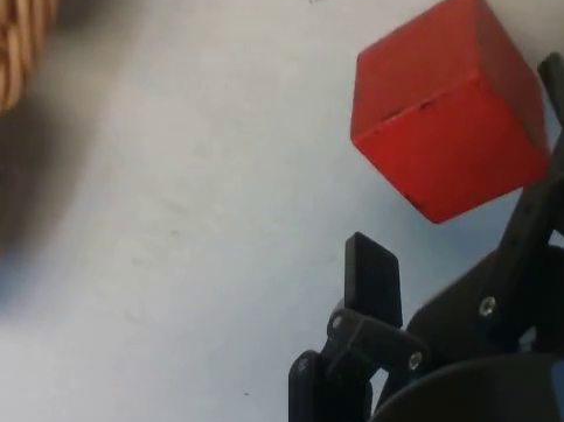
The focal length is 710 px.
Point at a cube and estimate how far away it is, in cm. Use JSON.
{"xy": [450, 104], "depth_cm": 20.3}
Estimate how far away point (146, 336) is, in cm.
40.7
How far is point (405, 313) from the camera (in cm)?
38.0
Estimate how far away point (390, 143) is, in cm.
21.6
